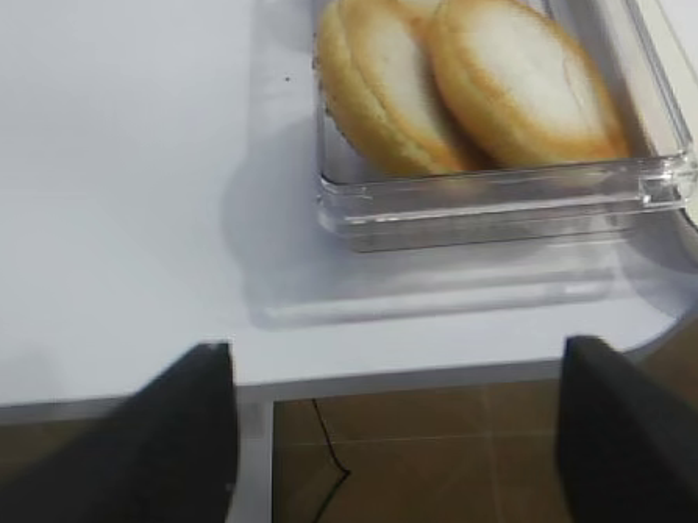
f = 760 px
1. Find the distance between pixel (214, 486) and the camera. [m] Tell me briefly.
From the viewpoint of this photo, pixel (214, 486) is 0.111 metres away.
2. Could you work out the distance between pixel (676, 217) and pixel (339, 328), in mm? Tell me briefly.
Pixel (339, 328) lies at a distance from pixel (676, 217) of about 136 millimetres.
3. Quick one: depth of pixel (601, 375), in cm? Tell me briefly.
The depth of pixel (601, 375) is 10.0 centimetres.
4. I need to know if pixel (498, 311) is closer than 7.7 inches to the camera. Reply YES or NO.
NO
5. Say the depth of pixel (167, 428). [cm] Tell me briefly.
The z-distance from the camera to pixel (167, 428) is 9.3 centimetres.
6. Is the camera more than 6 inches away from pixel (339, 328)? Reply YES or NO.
YES
